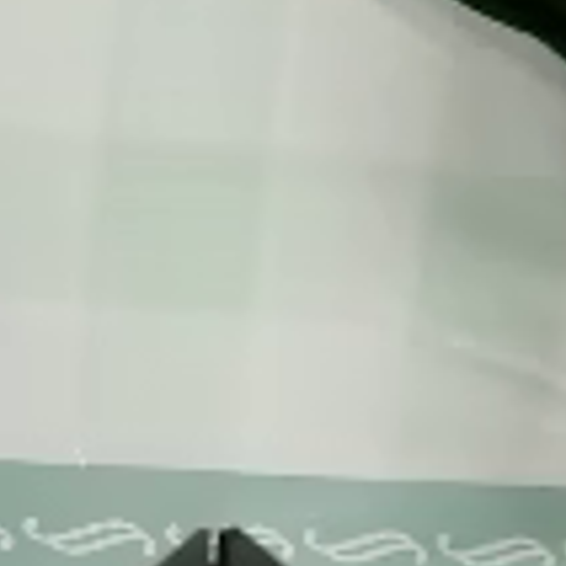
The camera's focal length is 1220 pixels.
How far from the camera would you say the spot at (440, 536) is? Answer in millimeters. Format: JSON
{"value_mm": 337}

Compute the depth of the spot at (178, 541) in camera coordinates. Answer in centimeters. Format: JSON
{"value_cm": 31.6}

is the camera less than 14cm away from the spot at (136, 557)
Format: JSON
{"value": false}

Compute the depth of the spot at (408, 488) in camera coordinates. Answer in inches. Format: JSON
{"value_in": 13.1}

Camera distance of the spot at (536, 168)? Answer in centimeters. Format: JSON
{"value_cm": 31.4}

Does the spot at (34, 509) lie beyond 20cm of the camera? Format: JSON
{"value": true}

